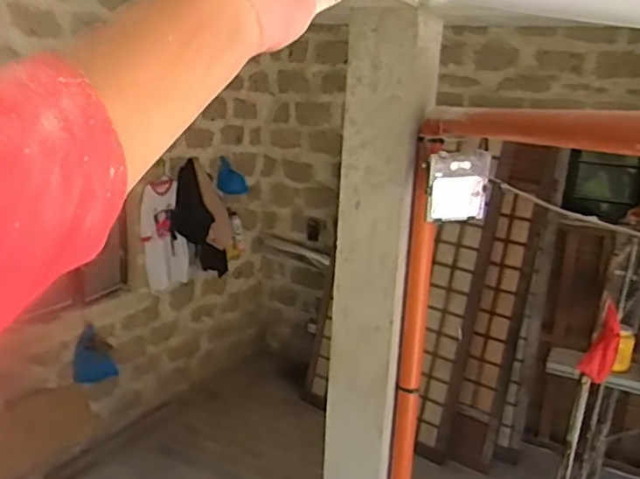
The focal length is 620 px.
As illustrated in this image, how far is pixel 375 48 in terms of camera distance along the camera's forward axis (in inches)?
78.99

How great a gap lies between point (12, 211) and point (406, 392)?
2078 mm

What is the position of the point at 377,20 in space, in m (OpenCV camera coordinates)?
(0.190, -0.726, 2.043)

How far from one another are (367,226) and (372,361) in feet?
1.61

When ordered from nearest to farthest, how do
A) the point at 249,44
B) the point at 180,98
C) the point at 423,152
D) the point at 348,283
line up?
the point at 180,98
the point at 249,44
the point at 423,152
the point at 348,283

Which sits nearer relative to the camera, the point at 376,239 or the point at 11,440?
the point at 376,239

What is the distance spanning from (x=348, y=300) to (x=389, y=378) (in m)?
0.31

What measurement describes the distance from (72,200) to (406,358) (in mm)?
2005

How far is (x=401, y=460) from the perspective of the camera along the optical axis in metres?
2.24

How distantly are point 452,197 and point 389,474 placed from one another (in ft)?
3.54

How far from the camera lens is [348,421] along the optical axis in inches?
89.57

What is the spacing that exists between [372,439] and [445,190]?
980 millimetres

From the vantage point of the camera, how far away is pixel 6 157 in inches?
9.59

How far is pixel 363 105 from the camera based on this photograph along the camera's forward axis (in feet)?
6.57

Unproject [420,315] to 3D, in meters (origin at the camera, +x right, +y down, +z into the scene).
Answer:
(0.349, 0.267, 2.148)

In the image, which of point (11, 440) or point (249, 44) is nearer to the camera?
point (249, 44)

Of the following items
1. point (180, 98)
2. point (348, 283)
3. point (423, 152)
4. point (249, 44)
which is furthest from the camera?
point (348, 283)

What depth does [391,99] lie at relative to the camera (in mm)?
1995

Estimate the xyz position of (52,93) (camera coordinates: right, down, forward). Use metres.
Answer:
(-0.113, -0.062, 0.261)

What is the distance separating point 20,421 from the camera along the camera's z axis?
2.34 meters

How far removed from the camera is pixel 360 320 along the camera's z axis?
217.6 cm

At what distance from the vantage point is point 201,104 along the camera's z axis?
0.33 metres

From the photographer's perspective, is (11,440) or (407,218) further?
(11,440)
